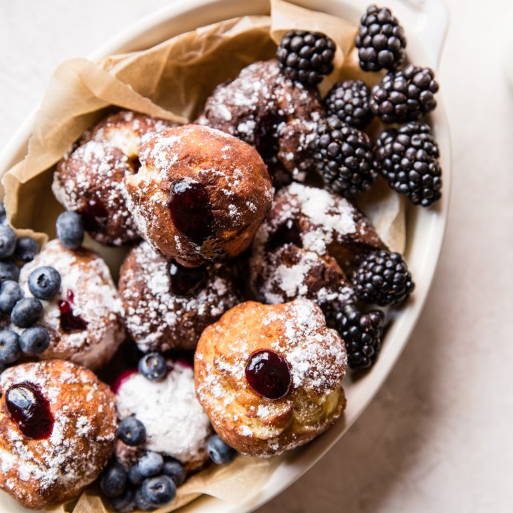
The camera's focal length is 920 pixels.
The blackberry @ 411,162 measures 21 mm across.
The real-world length of the blueberry @ 70,230 comes to approximately 13 mm.
A grasp on the jam-filled donut @ 270,375 requires a jaw opening of about 54 mm.
The blueberry @ 70,230 has a depth from the camera of 327 mm.
